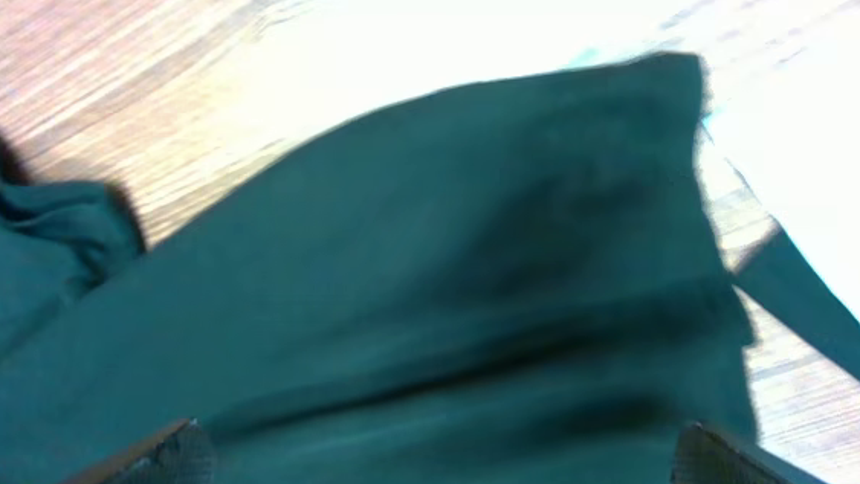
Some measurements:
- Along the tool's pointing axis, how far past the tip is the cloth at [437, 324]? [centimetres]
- Roughly 16.3 centimetres
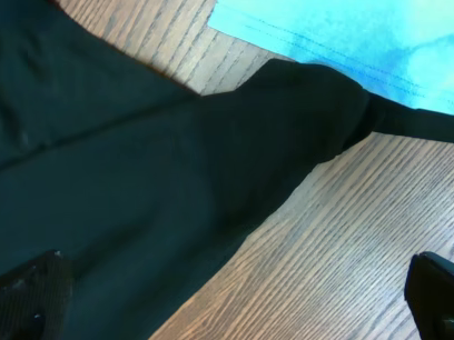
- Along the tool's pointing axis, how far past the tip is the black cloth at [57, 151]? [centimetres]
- Roughly 16.8 centimetres
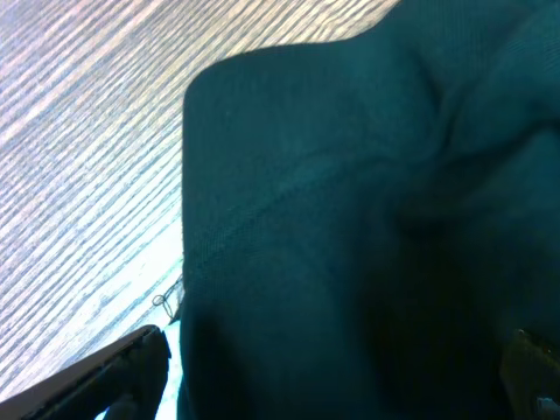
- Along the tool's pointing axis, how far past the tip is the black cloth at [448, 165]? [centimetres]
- Roughly 5.5 centimetres
